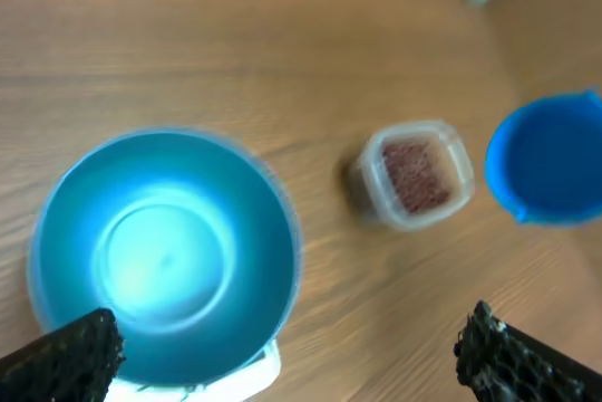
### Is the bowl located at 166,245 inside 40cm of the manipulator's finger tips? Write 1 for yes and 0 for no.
1

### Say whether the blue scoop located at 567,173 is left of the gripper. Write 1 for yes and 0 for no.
0

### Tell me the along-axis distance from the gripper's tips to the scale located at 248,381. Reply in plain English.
The remaining forward travel before the fingers are even with the scale located at 248,381 is 14.4cm.

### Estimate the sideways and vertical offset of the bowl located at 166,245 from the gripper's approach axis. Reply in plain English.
The alignment correction needed for the bowl located at 166,245 in the gripper's own frame is 10.3cm left and 8.4cm down.

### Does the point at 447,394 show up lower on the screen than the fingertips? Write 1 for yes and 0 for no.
1.

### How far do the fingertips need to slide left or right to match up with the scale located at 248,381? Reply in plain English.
To line the gripper up with the scale located at 248,381, it needs to move 4.3cm left.

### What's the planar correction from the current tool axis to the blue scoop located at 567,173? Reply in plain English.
The in-plane displacement from the gripper axis to the blue scoop located at 567,173 amounts to 18.8cm right and 2.0cm down.

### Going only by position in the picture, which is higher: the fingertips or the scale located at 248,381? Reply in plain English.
The fingertips are higher in the picture.

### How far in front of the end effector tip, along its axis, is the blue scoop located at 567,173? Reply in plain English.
Measured along the approach axis, the fingertips are short of the blue scoop located at 567,173 by 16.3cm.

